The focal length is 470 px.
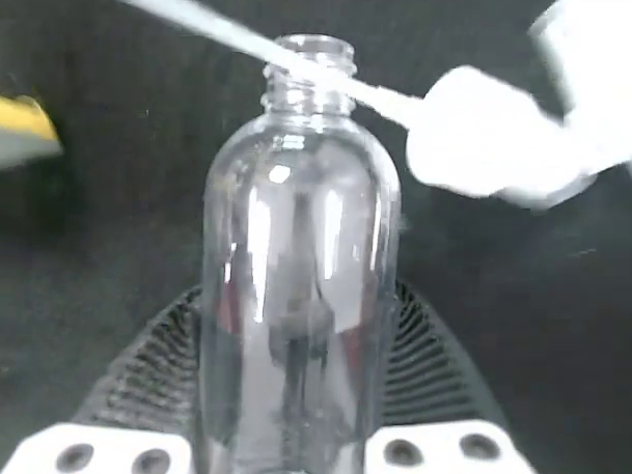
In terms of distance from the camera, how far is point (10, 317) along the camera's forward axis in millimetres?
163

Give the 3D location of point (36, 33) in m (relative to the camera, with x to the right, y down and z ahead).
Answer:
(-0.089, -0.065, 0.148)

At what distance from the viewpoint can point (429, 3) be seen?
12.5 centimetres

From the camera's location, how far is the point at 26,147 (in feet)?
0.47

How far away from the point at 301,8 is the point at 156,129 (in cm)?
5.5

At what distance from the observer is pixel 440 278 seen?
0.441 ft

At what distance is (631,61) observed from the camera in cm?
10.5

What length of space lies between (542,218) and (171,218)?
107mm

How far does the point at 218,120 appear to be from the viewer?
0.456 ft

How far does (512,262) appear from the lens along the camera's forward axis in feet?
0.43

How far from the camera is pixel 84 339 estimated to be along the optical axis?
158mm

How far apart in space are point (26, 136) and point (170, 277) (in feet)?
0.20

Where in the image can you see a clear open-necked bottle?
(299,235)

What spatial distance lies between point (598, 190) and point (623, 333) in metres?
0.04

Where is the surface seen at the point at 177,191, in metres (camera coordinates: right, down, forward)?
(-0.042, -0.014, 0.144)
